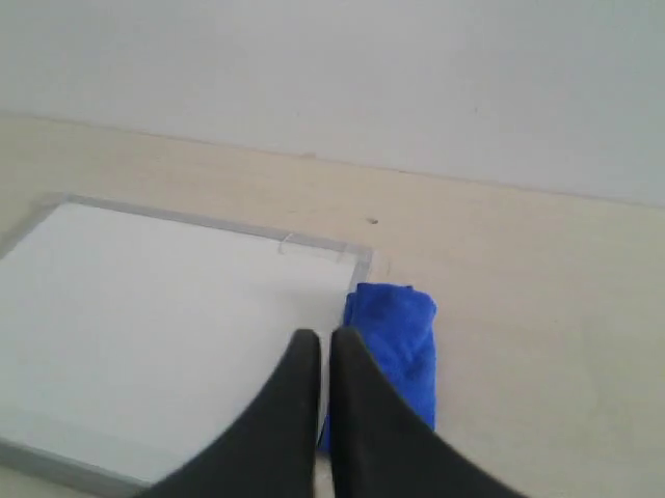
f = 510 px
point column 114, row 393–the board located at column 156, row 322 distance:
7.9 cm.
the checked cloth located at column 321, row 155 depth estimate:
No checked cloth in this image.
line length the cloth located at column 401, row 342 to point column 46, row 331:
32.9 cm.
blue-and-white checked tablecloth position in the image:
Not visible.
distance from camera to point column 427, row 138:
65.2 cm.
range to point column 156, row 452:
38.9 cm.
